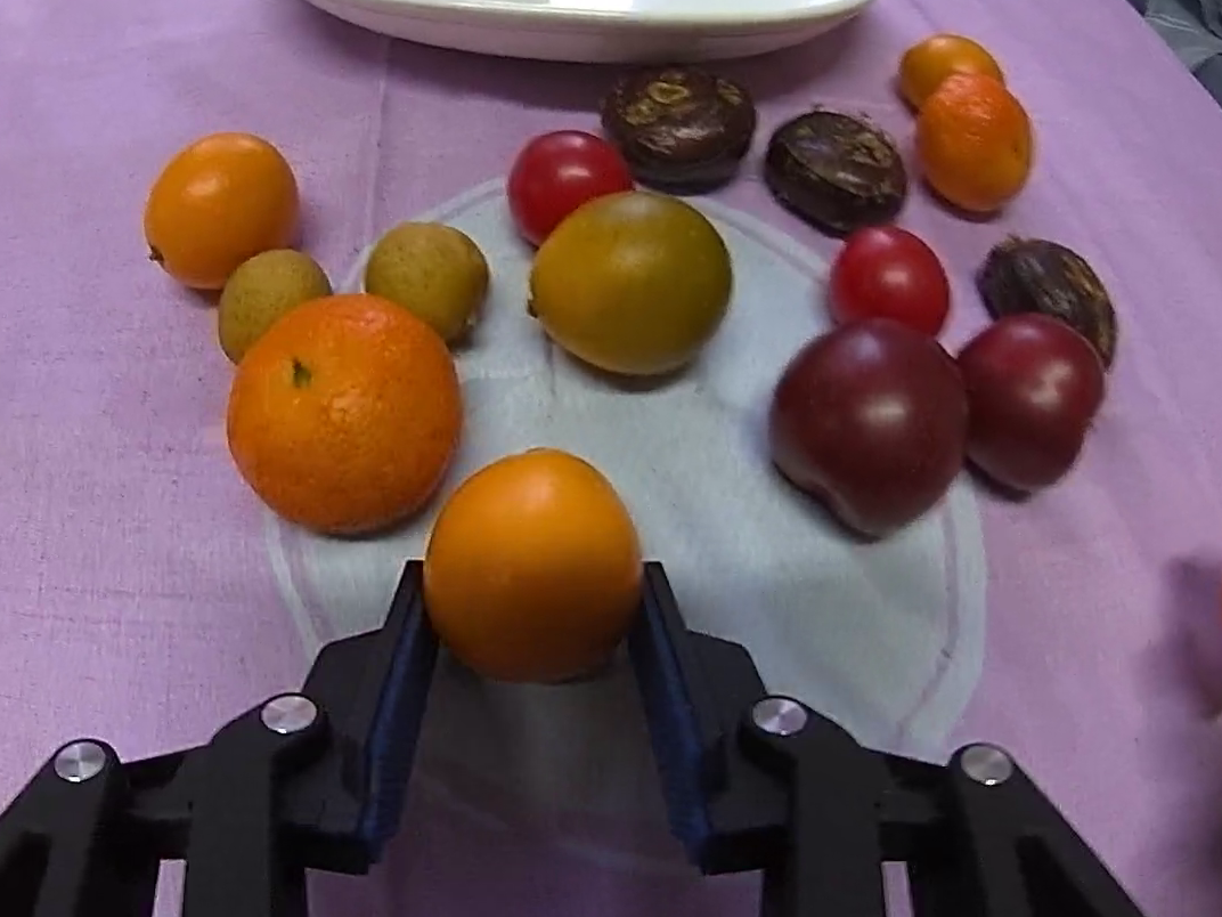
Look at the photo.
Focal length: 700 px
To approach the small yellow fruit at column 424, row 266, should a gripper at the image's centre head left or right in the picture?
left

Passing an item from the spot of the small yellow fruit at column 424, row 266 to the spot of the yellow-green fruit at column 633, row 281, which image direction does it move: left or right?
right

